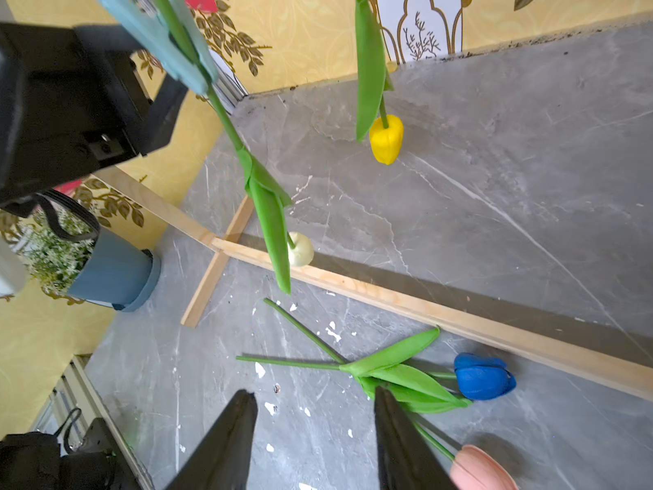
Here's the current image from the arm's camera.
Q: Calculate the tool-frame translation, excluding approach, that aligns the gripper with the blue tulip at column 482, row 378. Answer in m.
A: Right by 0.140 metres / down by 0.100 metres.
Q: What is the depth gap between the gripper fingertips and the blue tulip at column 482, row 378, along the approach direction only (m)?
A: 0.094 metres.
